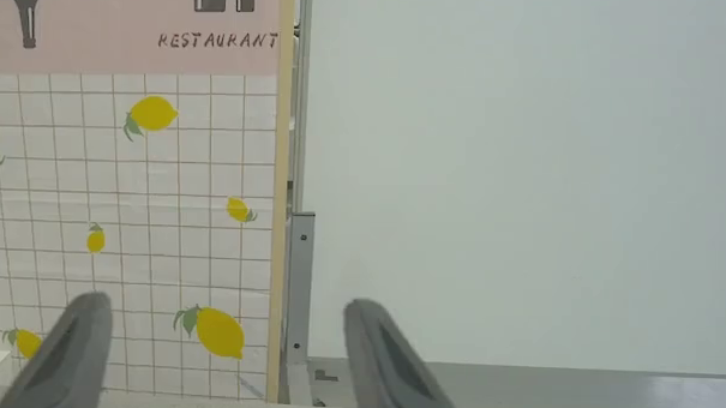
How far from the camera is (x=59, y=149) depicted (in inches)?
33.49

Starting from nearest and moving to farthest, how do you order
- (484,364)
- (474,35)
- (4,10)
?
(4,10) → (474,35) → (484,364)

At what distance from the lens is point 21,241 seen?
87.0cm

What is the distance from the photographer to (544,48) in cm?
108.9

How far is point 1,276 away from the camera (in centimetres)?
87.7

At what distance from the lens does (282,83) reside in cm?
87.9

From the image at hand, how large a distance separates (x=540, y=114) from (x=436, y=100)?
0.173m

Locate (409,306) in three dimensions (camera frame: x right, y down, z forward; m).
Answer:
(0.084, 0.193, 1.154)

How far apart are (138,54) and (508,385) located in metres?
0.926

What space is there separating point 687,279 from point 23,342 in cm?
117.8

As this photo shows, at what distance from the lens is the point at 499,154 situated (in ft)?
3.662

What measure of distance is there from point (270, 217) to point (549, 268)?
0.539 metres

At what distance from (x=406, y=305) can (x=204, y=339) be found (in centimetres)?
39.5

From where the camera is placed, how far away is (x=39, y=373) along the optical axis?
0.079 meters

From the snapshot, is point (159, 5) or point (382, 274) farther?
point (382, 274)

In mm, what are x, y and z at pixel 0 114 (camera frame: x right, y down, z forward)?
(-550, -145, 827)

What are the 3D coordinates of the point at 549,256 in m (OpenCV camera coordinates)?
(0.320, 0.097, 1.168)

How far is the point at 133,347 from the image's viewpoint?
3.051 feet

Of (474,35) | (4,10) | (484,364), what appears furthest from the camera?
(484,364)

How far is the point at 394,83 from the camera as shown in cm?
106.6

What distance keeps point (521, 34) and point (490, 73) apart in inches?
2.95

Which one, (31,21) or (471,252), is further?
(471,252)

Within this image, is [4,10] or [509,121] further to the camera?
[509,121]
